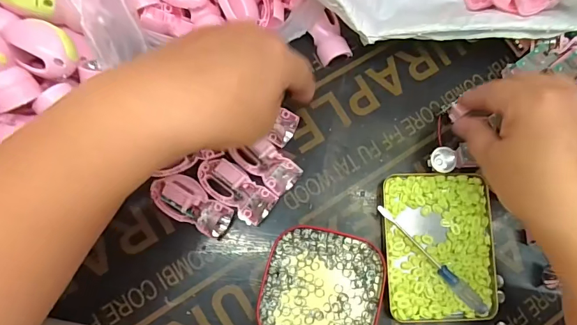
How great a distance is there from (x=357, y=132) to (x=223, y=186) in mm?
130

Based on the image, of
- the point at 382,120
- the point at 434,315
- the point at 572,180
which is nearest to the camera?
the point at 572,180

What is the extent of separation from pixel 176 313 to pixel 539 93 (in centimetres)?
31.5

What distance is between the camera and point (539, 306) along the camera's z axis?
32.3 centimetres

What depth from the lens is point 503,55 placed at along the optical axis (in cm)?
39.1

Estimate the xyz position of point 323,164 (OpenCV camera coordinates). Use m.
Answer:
(0.032, 0.002, 0.360)

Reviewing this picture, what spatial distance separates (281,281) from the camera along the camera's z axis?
0.334m

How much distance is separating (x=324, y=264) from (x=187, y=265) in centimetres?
11.4

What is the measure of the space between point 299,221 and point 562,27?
0.949 ft

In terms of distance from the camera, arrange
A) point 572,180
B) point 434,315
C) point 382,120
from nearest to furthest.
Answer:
point 572,180 < point 434,315 < point 382,120

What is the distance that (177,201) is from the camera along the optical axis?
0.329m

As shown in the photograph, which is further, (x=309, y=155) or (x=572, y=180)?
(x=309, y=155)

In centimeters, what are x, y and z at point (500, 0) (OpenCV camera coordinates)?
(19.5, -14.8, 35.5)

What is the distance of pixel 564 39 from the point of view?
34.1 centimetres

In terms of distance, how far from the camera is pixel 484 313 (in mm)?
315

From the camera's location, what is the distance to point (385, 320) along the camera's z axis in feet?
1.072

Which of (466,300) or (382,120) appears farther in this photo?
(382,120)

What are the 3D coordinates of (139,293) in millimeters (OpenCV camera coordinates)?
(-120, 108, 336)

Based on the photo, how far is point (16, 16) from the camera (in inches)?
12.39

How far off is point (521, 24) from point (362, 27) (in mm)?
142

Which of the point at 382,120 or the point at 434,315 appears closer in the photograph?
the point at 434,315

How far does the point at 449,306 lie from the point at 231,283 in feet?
0.618

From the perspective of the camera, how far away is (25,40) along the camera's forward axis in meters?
0.306
